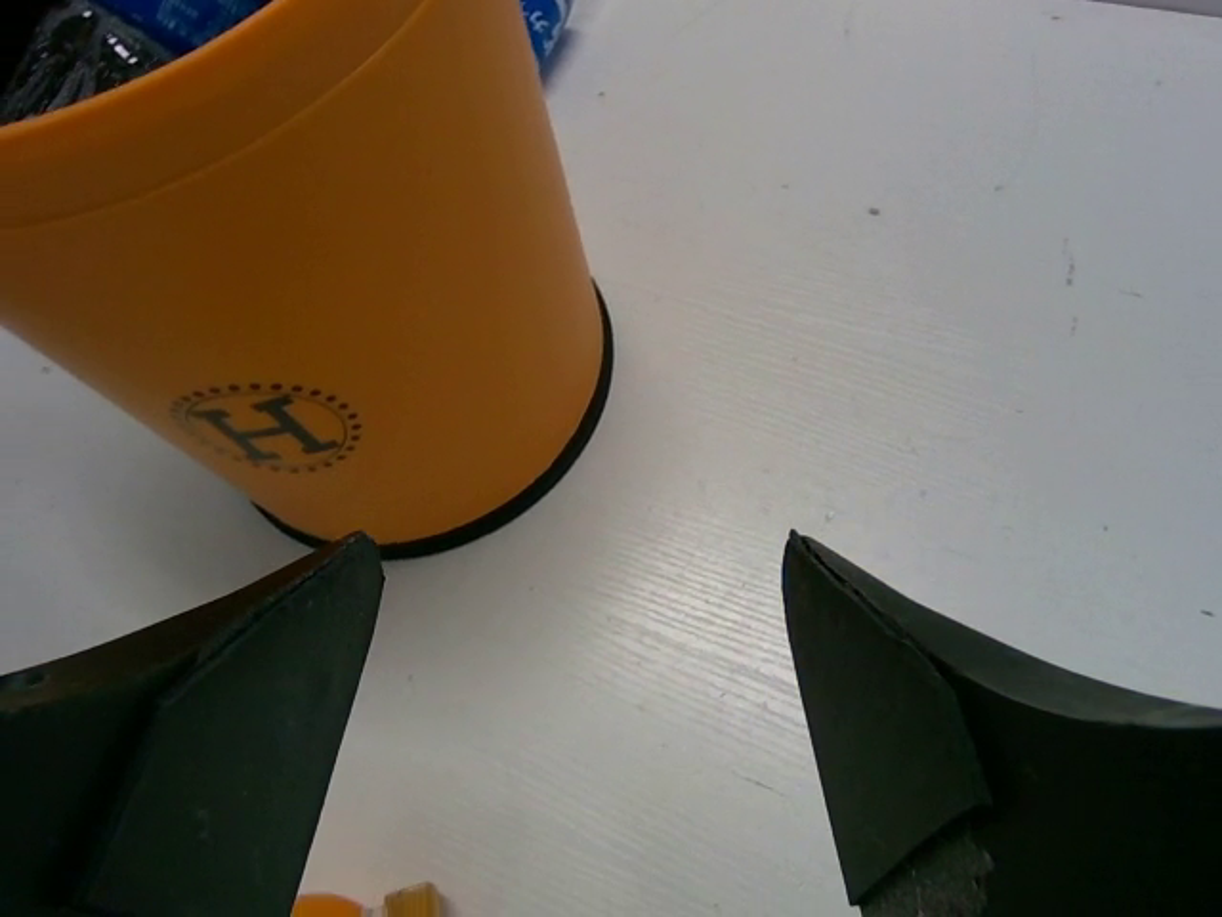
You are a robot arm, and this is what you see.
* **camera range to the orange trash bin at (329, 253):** 0.214 m
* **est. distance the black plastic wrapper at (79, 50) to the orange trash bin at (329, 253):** 0.117 m
